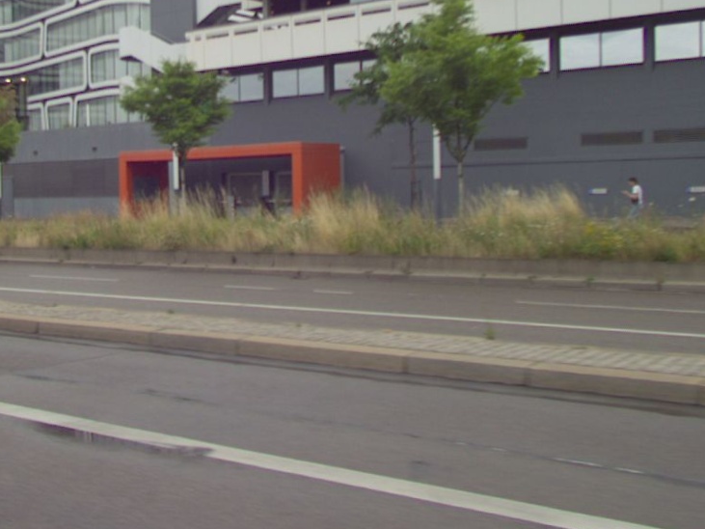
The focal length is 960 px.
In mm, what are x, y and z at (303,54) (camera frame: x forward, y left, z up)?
(45661, 2338, 9686)

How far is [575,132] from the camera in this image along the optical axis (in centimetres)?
4154

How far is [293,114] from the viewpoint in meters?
48.1

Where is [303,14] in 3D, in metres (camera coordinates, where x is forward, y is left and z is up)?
(45.45, 2.36, 11.46)

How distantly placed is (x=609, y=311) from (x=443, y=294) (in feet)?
11.1

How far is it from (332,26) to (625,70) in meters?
12.7

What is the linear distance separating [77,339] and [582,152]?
33.7 m

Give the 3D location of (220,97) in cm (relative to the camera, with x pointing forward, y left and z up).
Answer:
(2847, 396, 484)

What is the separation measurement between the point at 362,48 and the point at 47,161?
2328 centimetres

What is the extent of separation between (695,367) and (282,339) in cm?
345

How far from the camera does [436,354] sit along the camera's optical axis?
845cm

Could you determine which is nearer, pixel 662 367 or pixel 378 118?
pixel 662 367

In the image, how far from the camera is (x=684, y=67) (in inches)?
1549

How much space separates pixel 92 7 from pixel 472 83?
57.8m

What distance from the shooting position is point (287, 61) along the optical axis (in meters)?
47.2

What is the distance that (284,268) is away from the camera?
22.7 metres

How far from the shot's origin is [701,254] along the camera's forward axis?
1921cm

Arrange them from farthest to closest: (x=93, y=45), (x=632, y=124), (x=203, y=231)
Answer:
(x=93, y=45), (x=632, y=124), (x=203, y=231)

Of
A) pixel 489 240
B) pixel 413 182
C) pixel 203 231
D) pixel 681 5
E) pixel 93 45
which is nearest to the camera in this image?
pixel 489 240

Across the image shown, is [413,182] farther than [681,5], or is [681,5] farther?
[413,182]

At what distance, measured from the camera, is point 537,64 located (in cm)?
2411

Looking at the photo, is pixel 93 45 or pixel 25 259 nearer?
pixel 25 259

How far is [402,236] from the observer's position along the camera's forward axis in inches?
889
